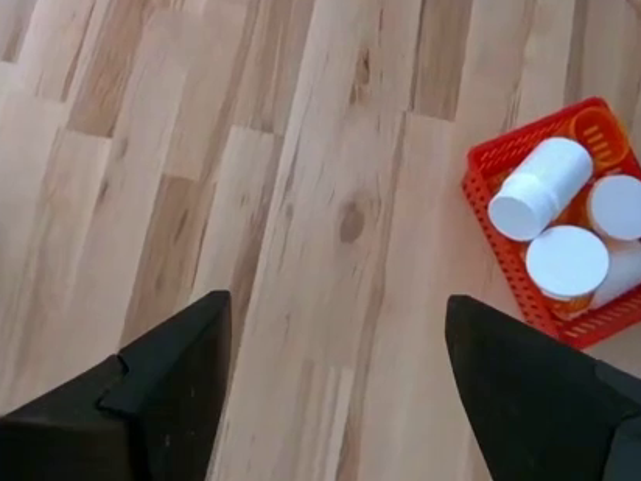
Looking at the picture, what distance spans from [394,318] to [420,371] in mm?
44

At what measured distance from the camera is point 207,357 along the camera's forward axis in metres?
0.084

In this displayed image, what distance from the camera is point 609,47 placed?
0.439 m

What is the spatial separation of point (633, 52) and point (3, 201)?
1.751ft

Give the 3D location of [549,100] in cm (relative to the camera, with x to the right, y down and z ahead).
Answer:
(19.2, -11.7, 42.6)

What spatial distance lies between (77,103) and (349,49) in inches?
8.81

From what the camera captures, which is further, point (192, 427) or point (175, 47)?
point (175, 47)

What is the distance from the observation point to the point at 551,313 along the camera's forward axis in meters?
0.349

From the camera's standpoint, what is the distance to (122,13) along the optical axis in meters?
0.402

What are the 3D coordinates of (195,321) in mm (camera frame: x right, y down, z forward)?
(-22, 14, 88)

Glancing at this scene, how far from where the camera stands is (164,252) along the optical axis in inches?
14.92

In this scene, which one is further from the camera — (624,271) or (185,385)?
(624,271)

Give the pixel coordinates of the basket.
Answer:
(495, 178)

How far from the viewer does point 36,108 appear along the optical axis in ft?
1.261

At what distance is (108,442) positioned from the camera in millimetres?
51

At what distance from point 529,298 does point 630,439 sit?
1.068 feet

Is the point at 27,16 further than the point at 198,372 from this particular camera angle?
Yes

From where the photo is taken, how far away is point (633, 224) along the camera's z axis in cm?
33.9
